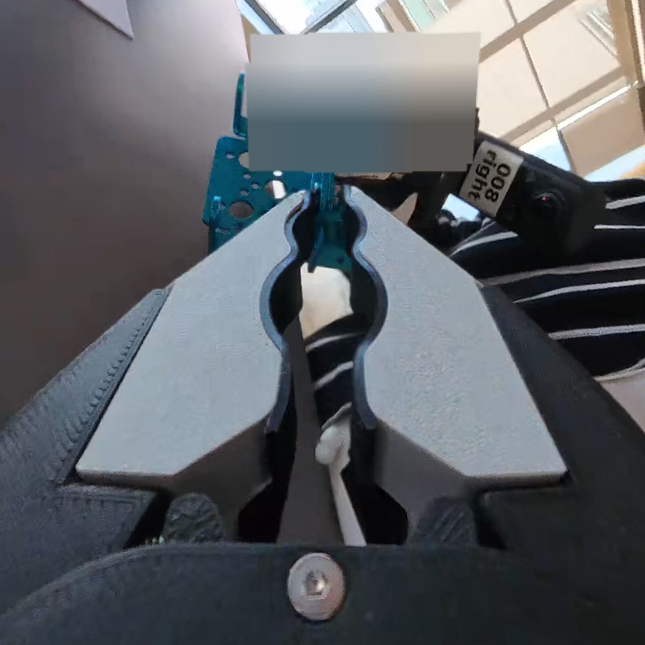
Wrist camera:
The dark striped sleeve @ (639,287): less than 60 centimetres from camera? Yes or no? Yes
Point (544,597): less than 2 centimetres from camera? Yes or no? No
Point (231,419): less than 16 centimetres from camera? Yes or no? Yes
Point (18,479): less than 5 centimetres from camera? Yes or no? No
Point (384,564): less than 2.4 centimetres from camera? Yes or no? No
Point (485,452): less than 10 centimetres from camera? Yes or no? Yes
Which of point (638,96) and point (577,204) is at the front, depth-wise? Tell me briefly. Comparing point (638,96) and point (577,204), the smaller distance from the camera belongs to point (577,204).
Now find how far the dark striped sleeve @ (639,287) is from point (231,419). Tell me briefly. Between point (231,419) and the dark striped sleeve @ (639,287), the distance is 28.4 centimetres.
